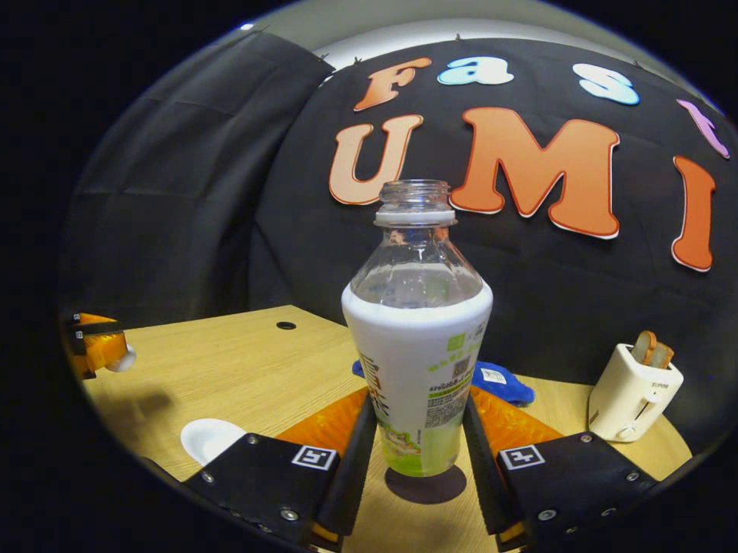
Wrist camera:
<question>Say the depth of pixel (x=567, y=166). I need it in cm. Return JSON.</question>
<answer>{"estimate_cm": 25.6}</answer>
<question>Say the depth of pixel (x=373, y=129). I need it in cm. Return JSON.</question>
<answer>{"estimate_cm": 50.1}</answer>
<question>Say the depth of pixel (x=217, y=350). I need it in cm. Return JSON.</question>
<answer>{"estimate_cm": 31.8}</answer>
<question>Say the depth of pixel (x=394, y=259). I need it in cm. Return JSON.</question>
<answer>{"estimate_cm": 8.3}</answer>
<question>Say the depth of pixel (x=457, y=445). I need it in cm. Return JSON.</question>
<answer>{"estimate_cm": 11.0}</answer>
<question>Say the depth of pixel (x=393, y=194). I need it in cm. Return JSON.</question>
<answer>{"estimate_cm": 7.9}</answer>
